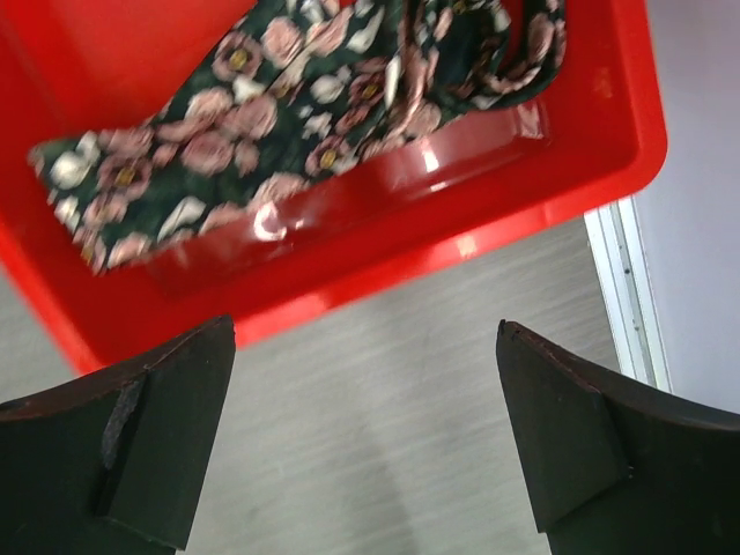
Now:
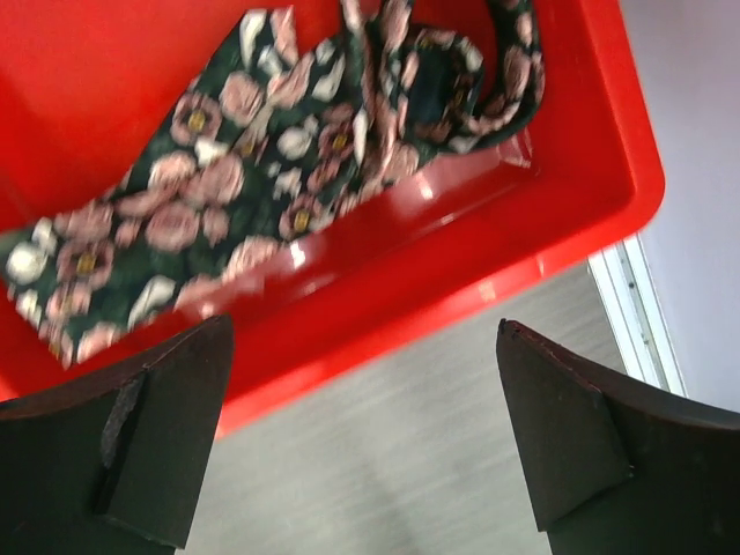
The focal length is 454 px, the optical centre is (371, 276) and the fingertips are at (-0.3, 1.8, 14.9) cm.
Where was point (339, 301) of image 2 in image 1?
[350, 242]
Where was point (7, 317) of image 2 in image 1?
[47, 218]
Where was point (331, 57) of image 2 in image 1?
[369, 12]
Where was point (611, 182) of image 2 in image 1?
[617, 144]
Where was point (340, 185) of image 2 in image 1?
[367, 129]
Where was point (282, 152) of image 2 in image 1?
[315, 95]
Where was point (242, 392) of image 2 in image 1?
[252, 313]
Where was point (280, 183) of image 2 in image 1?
[310, 125]
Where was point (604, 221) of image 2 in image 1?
[609, 176]
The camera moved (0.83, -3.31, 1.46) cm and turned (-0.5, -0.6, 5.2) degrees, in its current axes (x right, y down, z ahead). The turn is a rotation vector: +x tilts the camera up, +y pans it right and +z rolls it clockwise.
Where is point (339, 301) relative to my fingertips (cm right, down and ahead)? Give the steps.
Same point in image 1: (350, 242)
Lens distortion: small
Corrected for the turn = (350, 242) rotated by (0.5, 0.6, -5.2) degrees = (352, 240)
Parallax in y = 240 - 301 = -61 px
Pixels from centre = 240 - 276 = -36 px
Depth = (focal length * move down - pixels from centre * move ahead) / parallax = (454 * (-3.31) - (-36) * 1.46) / (-61) = (-1502.74 - (-52.56)) / (-61) = -1450.18 / (-61) = 23.8 cm
Right of the camera = (x - centre x) * depth / focal length = (339 - 371) * 23.8 / 454 = -1.7 cm
Down from the camera = (y - centre y) * depth / focal length = (301 - 276) * 23.8 / 454 = 1.3 cm
From the fingertips = (right, down, depth) - fingertips = (-1.7, 1.3, 23.8) - (-0.3, 1.8, 14.9) = (-1.4, -0.5, 8.9) cm
Would closing now pinch that exact spot? no
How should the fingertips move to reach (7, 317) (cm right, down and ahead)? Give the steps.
Same point in image 1: (47, 218)
Lens distortion: small
Corrected for the turn = (47, 218) rotated by (0.5, 0.6, -5.2) degrees = (50, 244)
Parallax in y = 244 - 317 = -73 px
Pixels from centre = 244 - 276 = -32 px
Depth = (focal length * move down - pixels from centre * move ahead) / parallax = (454 * (-3.31) - (-32) * 1.46) / (-73) = (-1502.74 - (-46.72)) / (-73) = -1456.02 / (-73) = 19.9 cm
Right of the camera ~ -16.2 cm
Down from the camera ~ 1.8 cm
From the fingertips = (right, down, depth) - fingertips = (-16.2, 1.8, 19.9) - (-0.3, 1.8, 14.9) = (-15.9, 0.0, 5.0) cm
Would closing now pinch that exact spot? no
